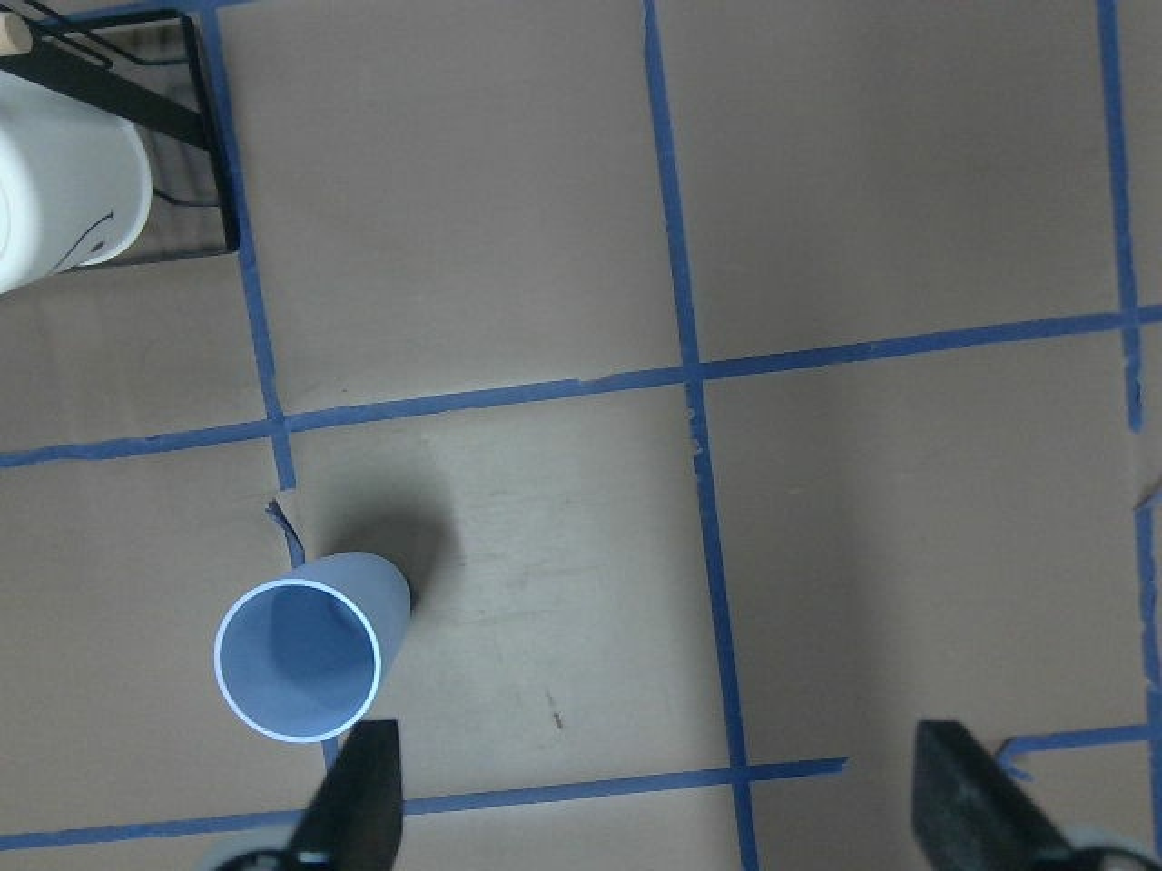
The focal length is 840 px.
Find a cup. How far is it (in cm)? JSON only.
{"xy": [309, 645], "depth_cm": 46.9}
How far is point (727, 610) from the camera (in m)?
0.486
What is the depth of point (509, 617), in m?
0.492
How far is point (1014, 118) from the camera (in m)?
0.450
